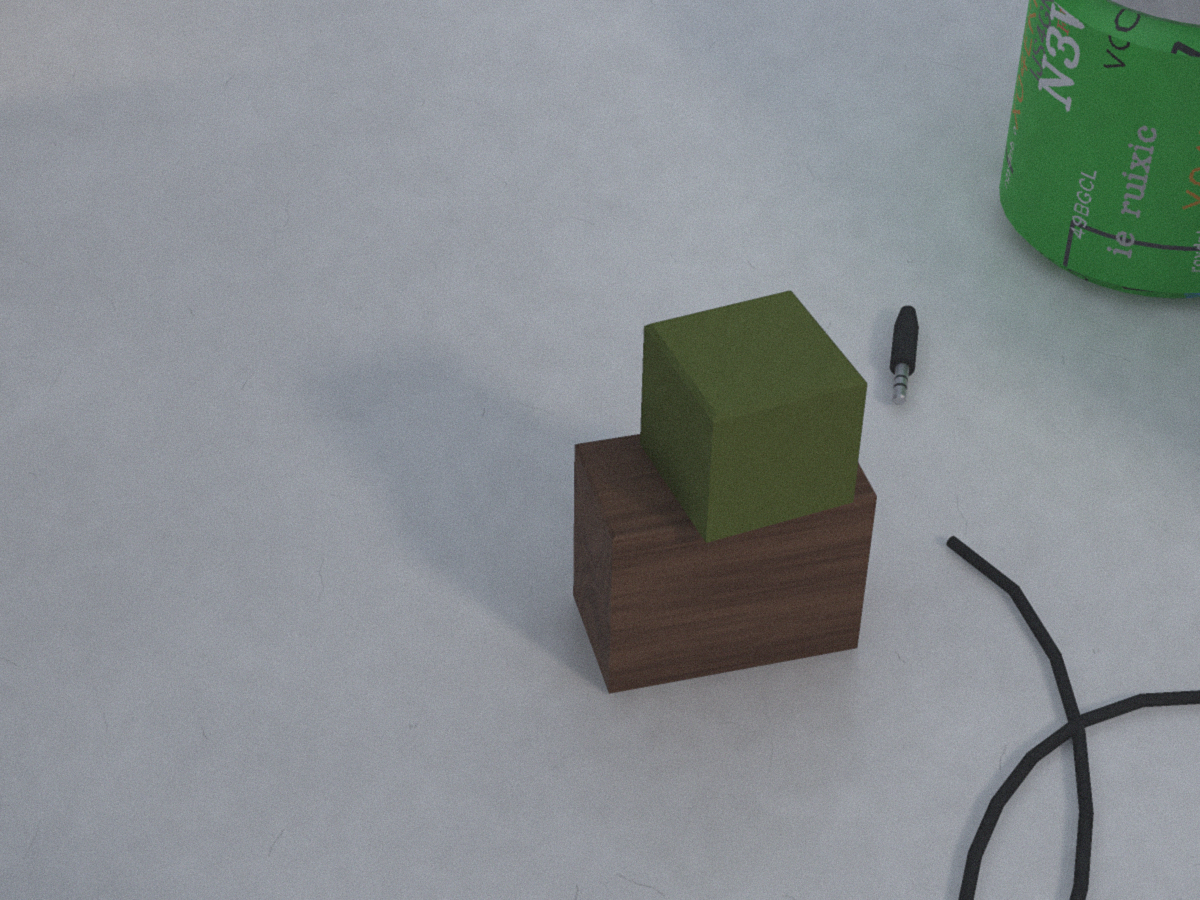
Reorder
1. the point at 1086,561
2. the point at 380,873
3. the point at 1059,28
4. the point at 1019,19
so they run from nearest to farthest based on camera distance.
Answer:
1. the point at 380,873
2. the point at 1086,561
3. the point at 1059,28
4. the point at 1019,19

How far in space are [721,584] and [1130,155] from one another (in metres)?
0.181

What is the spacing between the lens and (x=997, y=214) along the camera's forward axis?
60.8cm

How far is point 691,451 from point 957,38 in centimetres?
30.9

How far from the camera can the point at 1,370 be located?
1.791 ft

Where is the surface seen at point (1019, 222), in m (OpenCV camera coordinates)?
(0.116, -0.063, 0.588)

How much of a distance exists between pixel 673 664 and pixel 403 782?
0.064 m

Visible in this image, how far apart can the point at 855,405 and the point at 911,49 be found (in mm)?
288

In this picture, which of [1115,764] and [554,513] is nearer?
[1115,764]

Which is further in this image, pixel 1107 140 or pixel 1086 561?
pixel 1107 140

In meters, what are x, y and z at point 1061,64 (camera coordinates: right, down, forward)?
(0.119, -0.100, 0.549)

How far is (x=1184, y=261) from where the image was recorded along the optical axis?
1.844 ft

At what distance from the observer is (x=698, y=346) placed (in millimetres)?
426

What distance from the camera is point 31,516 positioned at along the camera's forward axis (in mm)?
503

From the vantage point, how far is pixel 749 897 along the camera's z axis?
16.53 inches

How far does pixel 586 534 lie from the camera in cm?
45.7

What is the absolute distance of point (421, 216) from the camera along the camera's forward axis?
0.603 m
